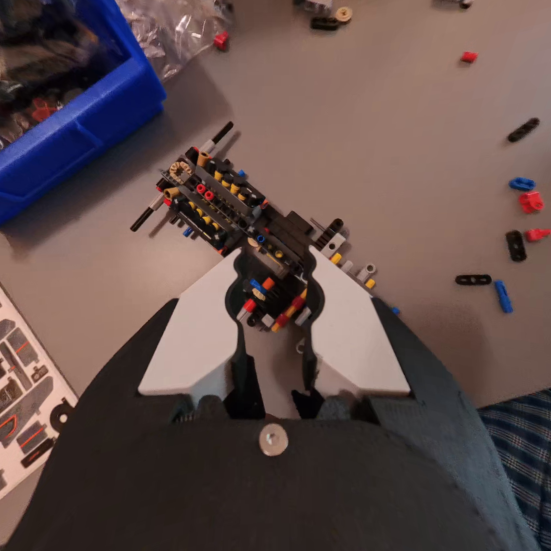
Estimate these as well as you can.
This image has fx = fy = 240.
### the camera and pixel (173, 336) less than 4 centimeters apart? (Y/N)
N

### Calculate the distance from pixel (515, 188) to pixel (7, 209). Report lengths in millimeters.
401 millimeters

